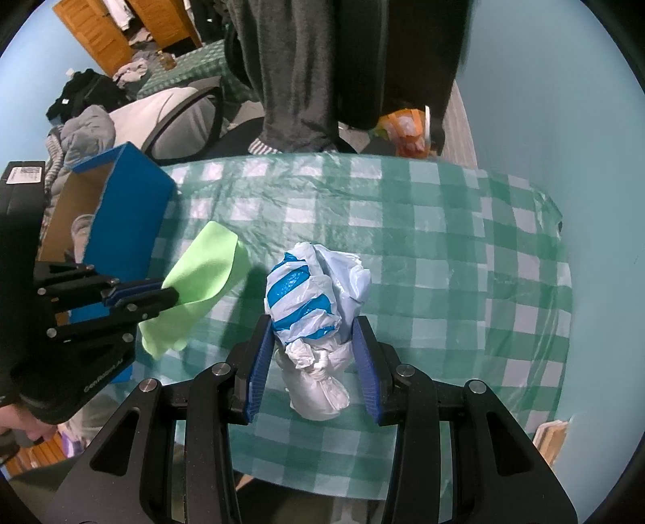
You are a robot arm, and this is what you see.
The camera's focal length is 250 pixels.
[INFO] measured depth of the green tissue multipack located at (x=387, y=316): can't see any green tissue multipack
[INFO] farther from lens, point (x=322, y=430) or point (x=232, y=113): point (x=232, y=113)
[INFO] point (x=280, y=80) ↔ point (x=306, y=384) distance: 592 mm
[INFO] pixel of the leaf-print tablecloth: no leaf-print tablecloth in view
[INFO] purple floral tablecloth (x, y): not found
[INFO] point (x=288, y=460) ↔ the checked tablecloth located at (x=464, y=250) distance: 288 mm
